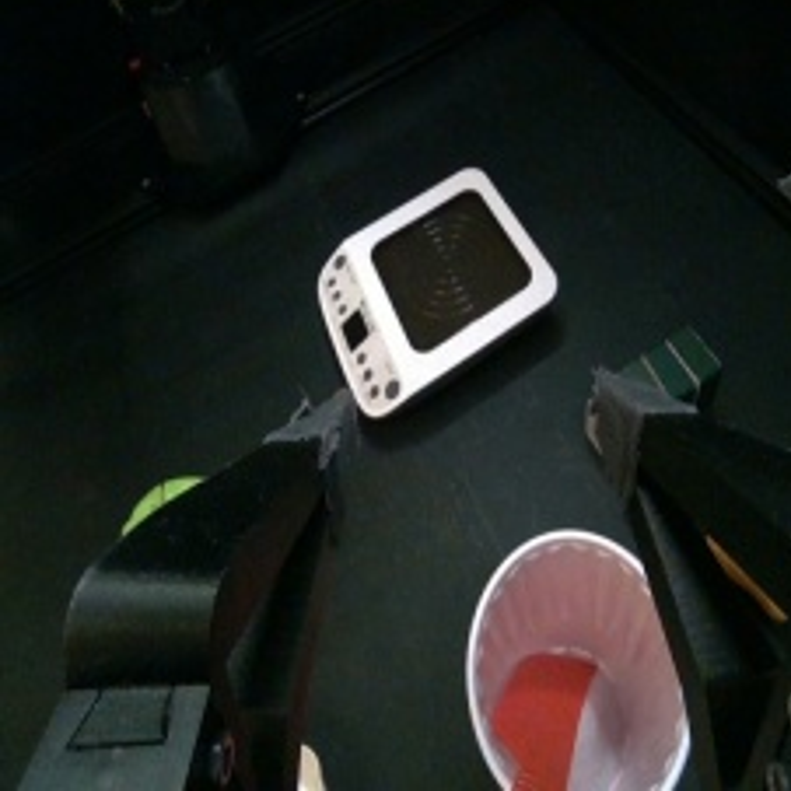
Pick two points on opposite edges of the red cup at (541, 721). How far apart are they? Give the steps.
Physical span ≈ 4.4 cm
Edge pixels: (495, 709), (577, 731)
Span in the image = sqrt((577 - 495)^2 + (731 - 709)^2) = 85 px
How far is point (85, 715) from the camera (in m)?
0.068
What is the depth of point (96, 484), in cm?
46.4
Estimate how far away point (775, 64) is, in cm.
46.3
